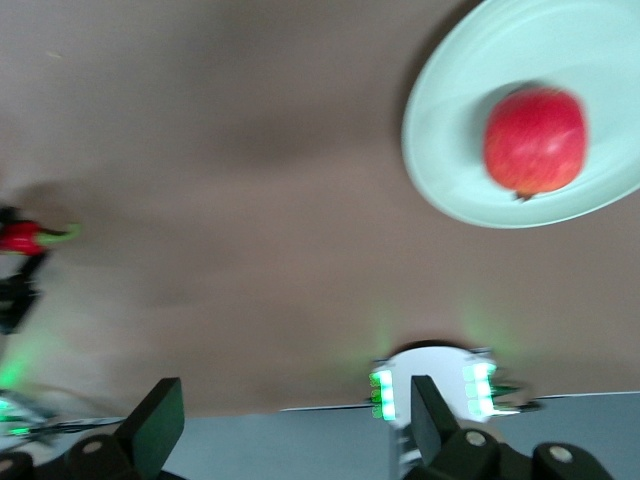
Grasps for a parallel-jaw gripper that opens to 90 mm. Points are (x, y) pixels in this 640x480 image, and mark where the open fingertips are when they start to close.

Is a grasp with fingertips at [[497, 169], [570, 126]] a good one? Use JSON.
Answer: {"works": false, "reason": "too_narrow"}

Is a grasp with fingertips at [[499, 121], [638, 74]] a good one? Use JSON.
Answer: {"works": false, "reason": "finger_hits_object"}

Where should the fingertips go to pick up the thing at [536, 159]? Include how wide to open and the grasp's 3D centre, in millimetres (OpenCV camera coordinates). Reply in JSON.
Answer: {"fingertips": [[476, 174], [594, 100]], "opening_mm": 90, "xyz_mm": [156, -76, 288]}

